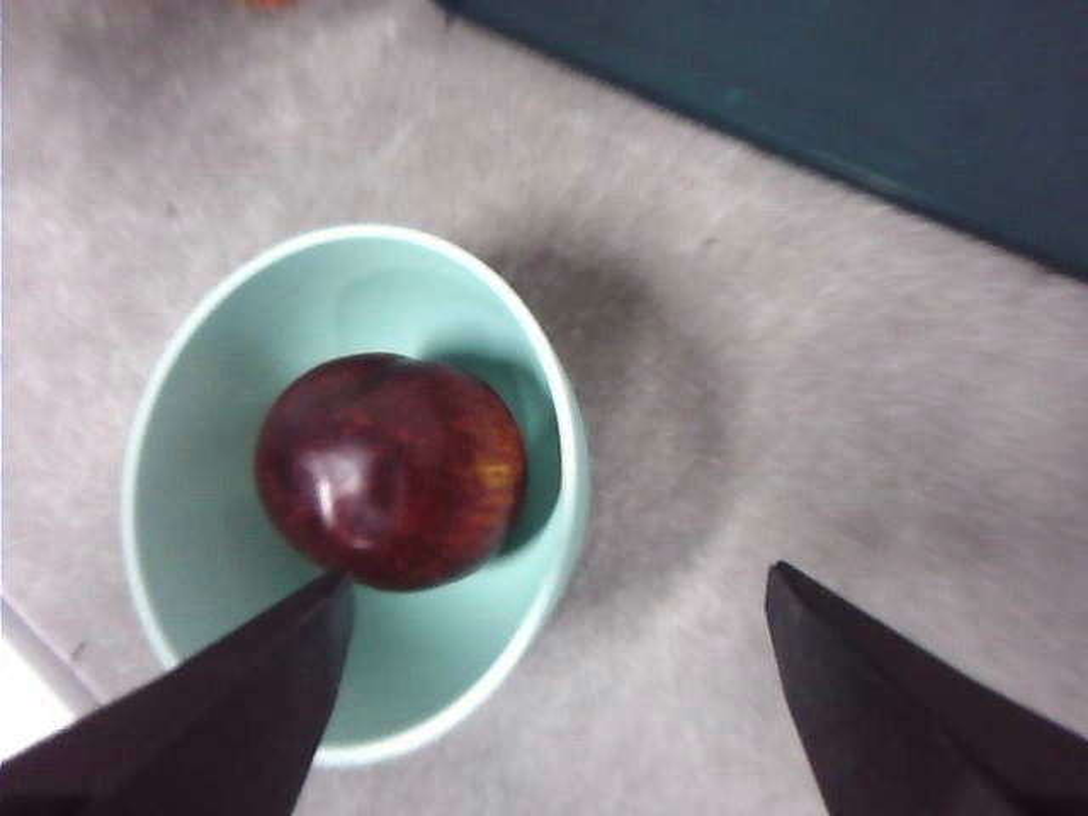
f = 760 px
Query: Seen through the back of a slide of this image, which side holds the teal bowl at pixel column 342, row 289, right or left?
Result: right
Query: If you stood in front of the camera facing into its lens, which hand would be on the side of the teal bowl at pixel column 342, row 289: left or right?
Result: right
